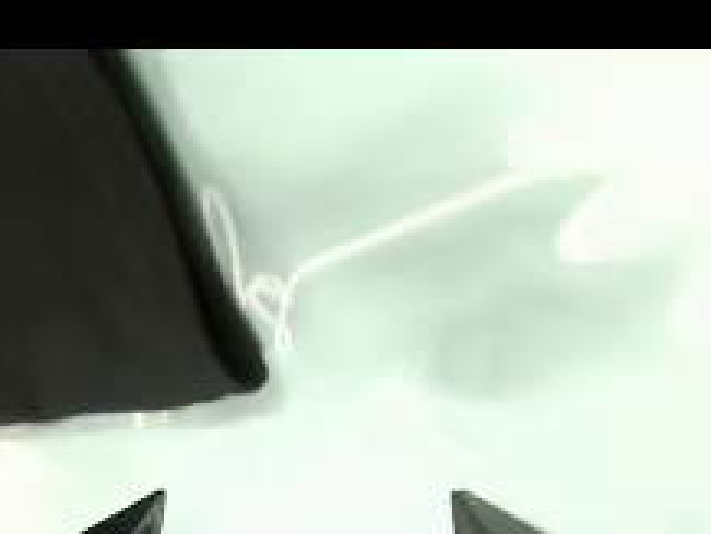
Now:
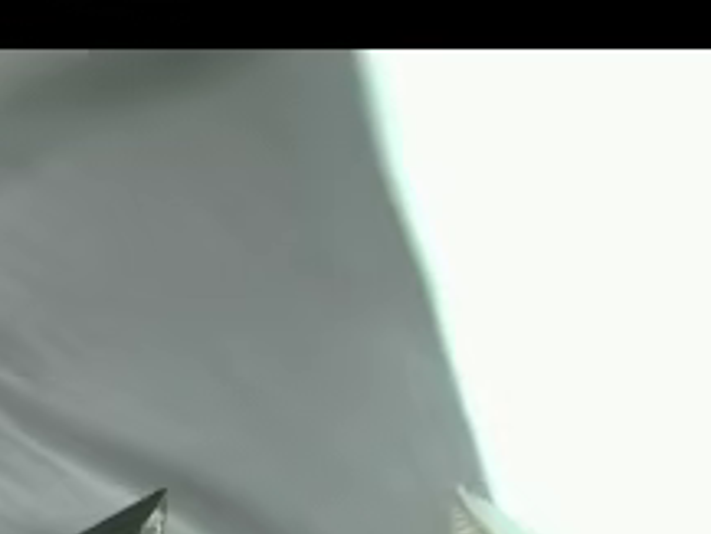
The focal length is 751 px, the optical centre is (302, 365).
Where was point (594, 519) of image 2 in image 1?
[597, 375]
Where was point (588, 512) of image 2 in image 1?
[587, 367]
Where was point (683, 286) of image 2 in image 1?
out of view
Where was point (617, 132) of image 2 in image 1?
out of view
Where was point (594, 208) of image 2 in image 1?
out of view
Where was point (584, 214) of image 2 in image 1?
out of view
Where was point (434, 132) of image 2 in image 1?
out of view
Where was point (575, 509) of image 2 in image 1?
[570, 367]
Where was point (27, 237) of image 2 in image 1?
out of view
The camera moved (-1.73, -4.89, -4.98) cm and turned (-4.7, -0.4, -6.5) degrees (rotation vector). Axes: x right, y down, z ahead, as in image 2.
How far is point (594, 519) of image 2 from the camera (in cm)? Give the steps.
Same point in image 1: (597, 375)
Lens distortion: small
Without the rotation = (597, 375) rotated by (4.7, 0.4, 6.5) degrees = (604, 347)
Shift in y = 347 - 519 = -172 px
Pixels from centre = 347 - 365 = -18 px
Depth = (focal length × move down - pixels from centre × move ahead) / shift = (751 × (-4.89) - (-18) × (-4.98)) / (-172) = (-3672.39 - 89.64) / (-172) = -3762.03 / (-172) = 21.9 cm
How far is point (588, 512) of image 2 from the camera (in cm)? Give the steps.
Same point in image 1: (587, 367)
Lens distortion: small
Without the rotation = (587, 367) rotated by (4.7, 0.4, 6.5) degrees = (595, 338)
Shift in y = 338 - 512 = -174 px
Pixels from centre = 338 - 365 = -27 px
Depth = (focal length × move down - pixels from centre × move ahead) / shift = (751 × (-4.89) - (-27) × (-4.98)) / (-174) = (-3672.39 - 134.46) / (-174) = -3806.85 / (-174) = 21.9 cm
